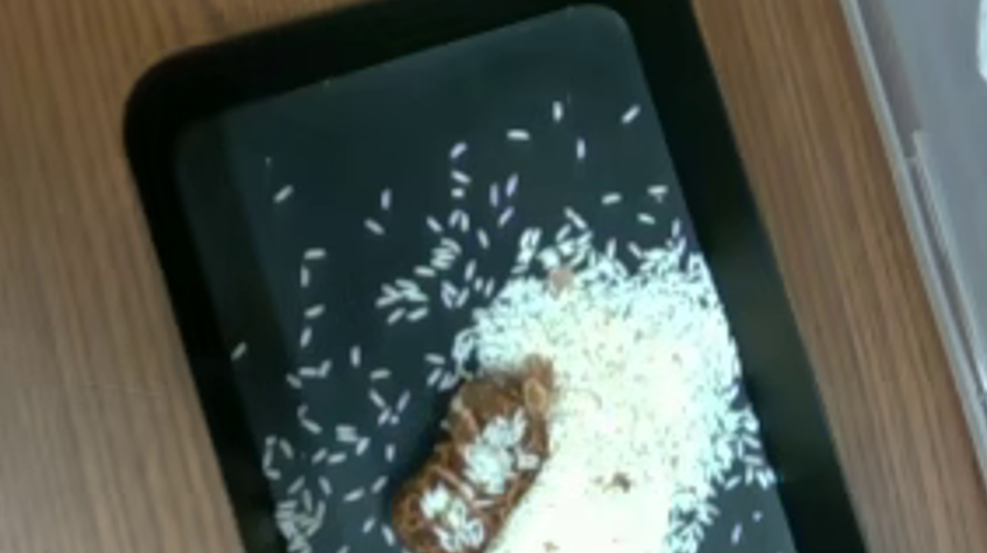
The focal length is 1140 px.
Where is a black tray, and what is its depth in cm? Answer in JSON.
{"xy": [295, 124], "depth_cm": 39.5}
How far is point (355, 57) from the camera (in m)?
0.393
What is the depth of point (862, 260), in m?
0.399
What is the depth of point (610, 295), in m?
0.393
